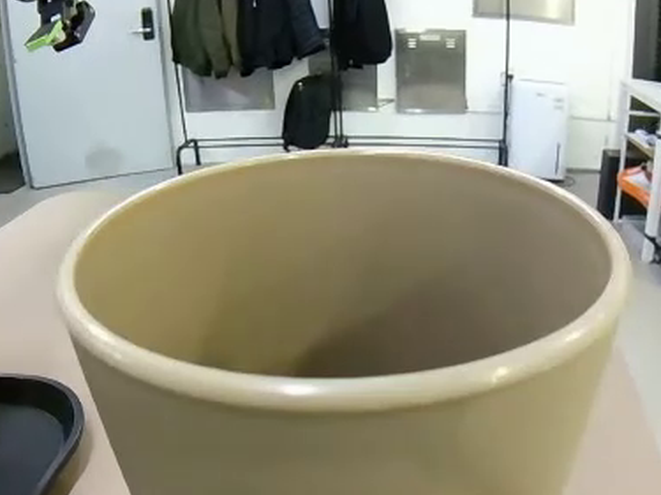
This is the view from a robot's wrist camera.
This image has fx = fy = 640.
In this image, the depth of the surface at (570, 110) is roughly 3.64 metres.
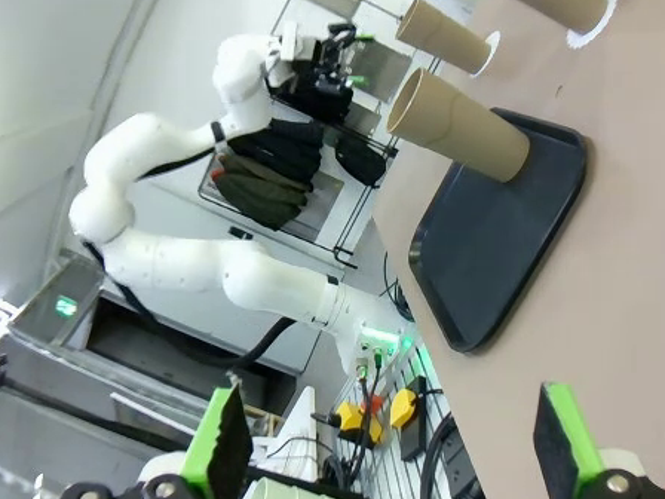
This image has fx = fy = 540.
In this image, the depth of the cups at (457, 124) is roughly 0.57 metres.
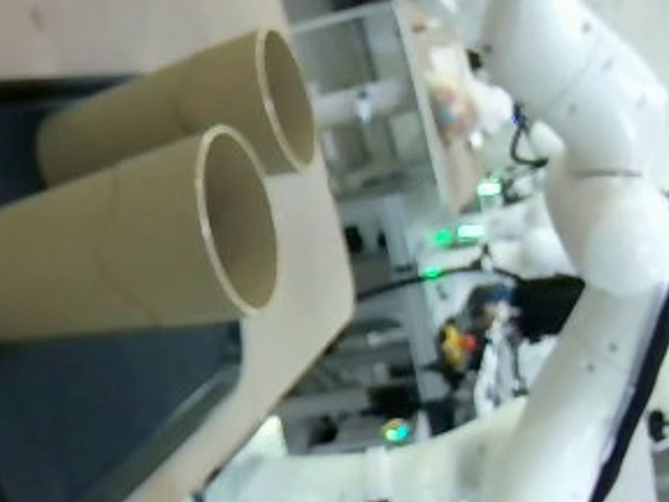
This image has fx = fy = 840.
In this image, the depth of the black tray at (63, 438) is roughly 0.47 metres.
